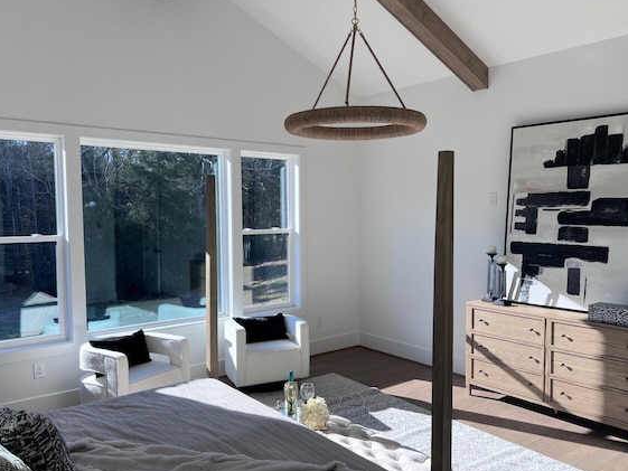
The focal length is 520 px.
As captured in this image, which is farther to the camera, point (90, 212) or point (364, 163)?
point (364, 163)

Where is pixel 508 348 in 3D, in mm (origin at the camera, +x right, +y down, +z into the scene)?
(1539, 893, 4097)

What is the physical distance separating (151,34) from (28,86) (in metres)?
1.12

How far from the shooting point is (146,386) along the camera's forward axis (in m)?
3.74

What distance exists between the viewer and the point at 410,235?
544 centimetres

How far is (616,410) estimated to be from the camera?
347 centimetres

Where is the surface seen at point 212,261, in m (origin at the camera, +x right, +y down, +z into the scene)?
(-0.69, 0.18, 3.54)

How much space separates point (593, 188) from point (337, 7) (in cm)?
261

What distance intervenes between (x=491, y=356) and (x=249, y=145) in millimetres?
2916

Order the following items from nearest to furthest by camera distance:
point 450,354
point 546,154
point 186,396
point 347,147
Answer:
point 450,354, point 186,396, point 546,154, point 347,147

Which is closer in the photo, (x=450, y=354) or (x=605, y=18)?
(x=450, y=354)

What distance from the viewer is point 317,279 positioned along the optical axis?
225 inches

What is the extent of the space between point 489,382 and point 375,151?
9.04ft

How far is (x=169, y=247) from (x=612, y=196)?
367 cm

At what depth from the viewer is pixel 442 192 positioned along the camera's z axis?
2026 mm

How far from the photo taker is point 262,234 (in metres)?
5.38

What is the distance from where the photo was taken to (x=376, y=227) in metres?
5.85

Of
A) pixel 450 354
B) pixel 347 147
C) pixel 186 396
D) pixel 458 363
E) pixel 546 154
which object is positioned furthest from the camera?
pixel 347 147

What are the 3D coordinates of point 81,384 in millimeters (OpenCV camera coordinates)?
(-1736, 1110, 3878)

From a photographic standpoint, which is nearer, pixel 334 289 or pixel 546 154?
pixel 546 154

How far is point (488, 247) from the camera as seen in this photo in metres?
4.73

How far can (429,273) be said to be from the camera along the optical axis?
5242 mm

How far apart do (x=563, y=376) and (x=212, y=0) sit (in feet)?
14.3
